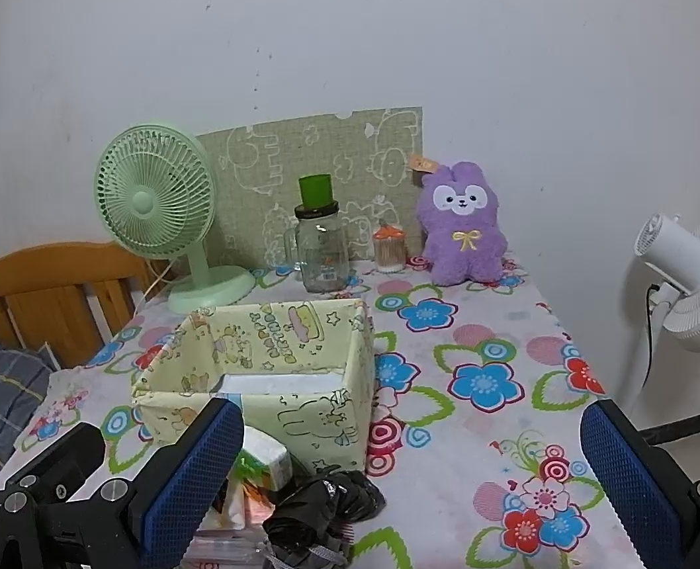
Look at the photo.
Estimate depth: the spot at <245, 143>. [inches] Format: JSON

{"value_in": 28.9}

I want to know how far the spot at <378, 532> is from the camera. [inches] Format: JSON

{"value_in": 10.6}

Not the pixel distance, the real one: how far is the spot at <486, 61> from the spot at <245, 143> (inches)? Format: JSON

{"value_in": 18.6}

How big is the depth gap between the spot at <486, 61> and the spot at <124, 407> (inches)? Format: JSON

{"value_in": 7.0}

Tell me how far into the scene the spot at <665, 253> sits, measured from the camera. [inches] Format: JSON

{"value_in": 21.8}

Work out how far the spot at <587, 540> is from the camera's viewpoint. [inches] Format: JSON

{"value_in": 8.6}

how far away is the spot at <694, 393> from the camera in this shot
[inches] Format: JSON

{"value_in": 34.6}

